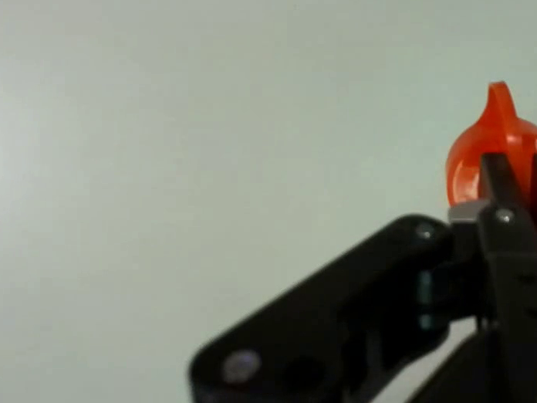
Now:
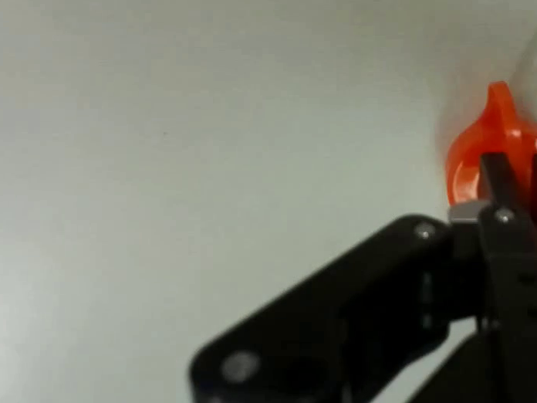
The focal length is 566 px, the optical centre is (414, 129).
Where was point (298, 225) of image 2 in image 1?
[342, 84]
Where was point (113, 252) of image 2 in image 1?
[230, 70]
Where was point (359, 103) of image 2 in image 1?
[400, 22]
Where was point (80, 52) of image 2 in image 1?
out of view
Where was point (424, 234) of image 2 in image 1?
on the gripper
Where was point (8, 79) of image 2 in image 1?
out of view
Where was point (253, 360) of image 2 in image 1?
on the gripper
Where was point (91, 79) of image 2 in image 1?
out of view
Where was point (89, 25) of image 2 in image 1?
out of view
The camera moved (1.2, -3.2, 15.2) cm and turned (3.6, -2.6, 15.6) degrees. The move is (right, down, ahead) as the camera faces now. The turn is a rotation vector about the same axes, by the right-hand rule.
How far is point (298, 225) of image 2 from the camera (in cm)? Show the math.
Match in image 1: (342, 84)
Lens distortion: small
Without the rotation = (342, 84) rotated by (-3.6, 2.6, -15.6) degrees = (363, 137)
Disparity in y = 137 - 225 = -88 px
Pixels from centre = 137 - 129 = 8 px
Depth = (focal length * move down - pixels from centre * move ahead) / disparity = (566 * (-3.2) - 8 * 15.2) / (-88) = (-1811.2 - 121.6) / (-88) = -1932.8 / (-88) = 22.0 cm
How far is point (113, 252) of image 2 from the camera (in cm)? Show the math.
Match in image 1: (230, 70)
Lens distortion: small
Without the rotation = (230, 70) rotated by (-3.6, 2.6, -15.6) degrees = (254, 153)
Disparity in x = 254 - 113 = 141 px
Pixels from centre = 254 - 414 = -160 px
Depth = (focal length * move right - pixels from centre * move ahead) / disparity = (566 * 1.2 - (-160) * 15.2) / 141 = (679.2 - (-2432)) / 141 = 3111.2 / 141 = 22.1 cm
